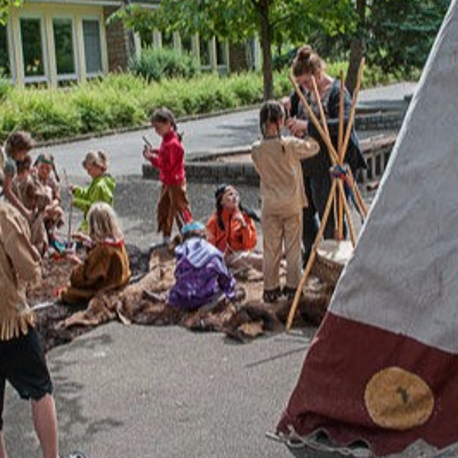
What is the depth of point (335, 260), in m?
5.689
